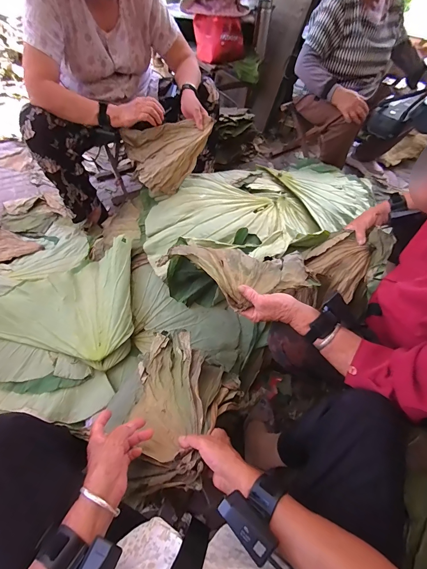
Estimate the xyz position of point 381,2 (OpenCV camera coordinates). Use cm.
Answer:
(66.9, -112.3, 117.1)

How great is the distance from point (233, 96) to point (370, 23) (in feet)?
3.030

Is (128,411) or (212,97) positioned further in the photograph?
(212,97)

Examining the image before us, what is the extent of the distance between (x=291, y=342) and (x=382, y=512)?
0.906 ft

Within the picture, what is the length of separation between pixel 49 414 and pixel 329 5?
5.653 feet

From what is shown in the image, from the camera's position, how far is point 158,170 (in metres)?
0.937

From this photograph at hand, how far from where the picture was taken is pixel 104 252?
1.021 m

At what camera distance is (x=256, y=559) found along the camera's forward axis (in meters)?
0.325

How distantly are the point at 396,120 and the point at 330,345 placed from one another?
357 millimetres

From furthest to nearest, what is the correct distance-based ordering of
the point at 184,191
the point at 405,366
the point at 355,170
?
the point at 355,170 > the point at 184,191 > the point at 405,366

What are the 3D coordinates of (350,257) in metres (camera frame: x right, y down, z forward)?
(0.361, -0.072, 0.776)

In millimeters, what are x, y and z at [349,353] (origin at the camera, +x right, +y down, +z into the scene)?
(239, 122, 518)

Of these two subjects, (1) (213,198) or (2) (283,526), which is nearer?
(2) (283,526)

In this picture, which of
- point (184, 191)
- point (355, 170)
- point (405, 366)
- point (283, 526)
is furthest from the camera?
point (355, 170)

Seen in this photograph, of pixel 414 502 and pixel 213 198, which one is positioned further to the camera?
pixel 213 198

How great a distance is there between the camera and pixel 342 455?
0.433 meters

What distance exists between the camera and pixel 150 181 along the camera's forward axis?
0.949 meters

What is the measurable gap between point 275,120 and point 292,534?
78.43 inches

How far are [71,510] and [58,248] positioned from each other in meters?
1.002

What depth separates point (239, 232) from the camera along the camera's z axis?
87.5 cm

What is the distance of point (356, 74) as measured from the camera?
1.290 meters

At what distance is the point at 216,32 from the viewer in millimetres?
1371

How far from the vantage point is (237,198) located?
3.168 feet
